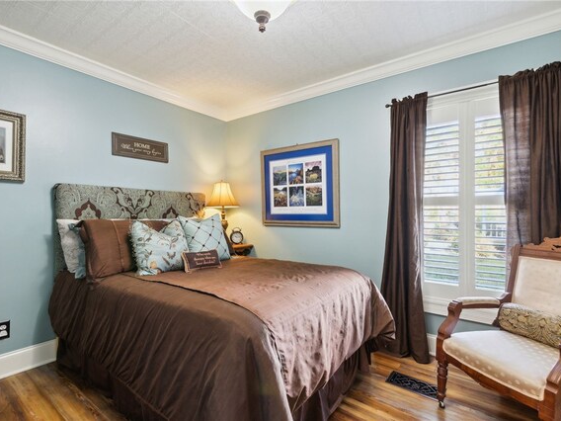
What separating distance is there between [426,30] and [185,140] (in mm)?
2606

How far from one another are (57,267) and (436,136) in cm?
338

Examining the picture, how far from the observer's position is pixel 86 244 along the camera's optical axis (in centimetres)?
217

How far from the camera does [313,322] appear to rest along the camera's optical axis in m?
1.57

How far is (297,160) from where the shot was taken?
337 centimetres

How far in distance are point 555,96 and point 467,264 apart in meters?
1.32

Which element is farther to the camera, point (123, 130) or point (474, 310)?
point (123, 130)

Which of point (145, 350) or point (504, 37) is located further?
point (504, 37)

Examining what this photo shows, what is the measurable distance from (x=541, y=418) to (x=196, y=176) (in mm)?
3440

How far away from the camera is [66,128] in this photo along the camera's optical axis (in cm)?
251

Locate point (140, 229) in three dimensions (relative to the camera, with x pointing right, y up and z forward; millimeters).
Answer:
(-1092, -150, 2288)

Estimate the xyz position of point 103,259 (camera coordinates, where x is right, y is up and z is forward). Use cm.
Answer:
(-130, -36, 214)

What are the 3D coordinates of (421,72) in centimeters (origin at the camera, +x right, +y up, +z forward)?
(125, 122, 266)

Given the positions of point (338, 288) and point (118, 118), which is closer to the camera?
point (338, 288)

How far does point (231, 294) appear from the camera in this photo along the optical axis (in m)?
1.58

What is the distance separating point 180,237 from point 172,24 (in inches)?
62.9

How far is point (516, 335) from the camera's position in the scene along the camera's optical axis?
186 cm

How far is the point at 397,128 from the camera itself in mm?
2665

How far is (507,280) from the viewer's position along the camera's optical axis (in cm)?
224

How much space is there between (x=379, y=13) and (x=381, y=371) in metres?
2.64

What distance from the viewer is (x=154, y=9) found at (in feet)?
6.49

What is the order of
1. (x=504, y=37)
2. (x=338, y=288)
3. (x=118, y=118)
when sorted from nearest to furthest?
1. (x=338, y=288)
2. (x=504, y=37)
3. (x=118, y=118)

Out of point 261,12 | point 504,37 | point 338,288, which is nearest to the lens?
point 261,12
